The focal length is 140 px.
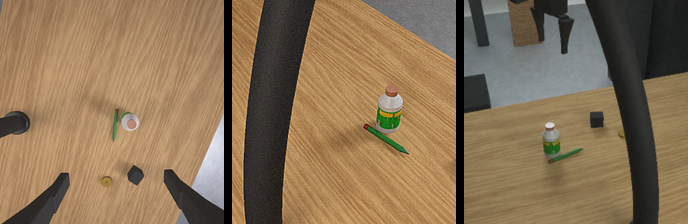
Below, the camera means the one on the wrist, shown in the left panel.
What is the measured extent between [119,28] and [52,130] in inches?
18.13

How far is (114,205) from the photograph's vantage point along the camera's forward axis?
1.938 feet

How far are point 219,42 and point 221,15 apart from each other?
93mm

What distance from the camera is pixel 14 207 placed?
0.586m

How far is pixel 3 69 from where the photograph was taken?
0.526 metres

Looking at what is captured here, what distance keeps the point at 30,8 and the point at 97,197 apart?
2.513 ft

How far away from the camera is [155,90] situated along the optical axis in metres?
0.540

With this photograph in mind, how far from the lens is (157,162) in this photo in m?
0.572

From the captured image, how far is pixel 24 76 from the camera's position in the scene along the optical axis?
530 millimetres

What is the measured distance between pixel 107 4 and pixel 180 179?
0.746 meters

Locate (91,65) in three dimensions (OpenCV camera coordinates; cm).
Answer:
(-7.5, -17.5, 52.8)

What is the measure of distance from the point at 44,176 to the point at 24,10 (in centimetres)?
62.6

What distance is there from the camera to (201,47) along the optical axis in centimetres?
52.5

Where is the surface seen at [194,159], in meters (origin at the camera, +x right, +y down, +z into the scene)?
(0.351, 0.204, 0.572)

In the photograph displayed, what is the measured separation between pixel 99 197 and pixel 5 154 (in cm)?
42.4

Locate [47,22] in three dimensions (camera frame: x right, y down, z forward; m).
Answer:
(-0.228, -0.317, 0.511)

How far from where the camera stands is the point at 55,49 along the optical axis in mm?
521

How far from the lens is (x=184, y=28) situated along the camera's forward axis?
517 millimetres
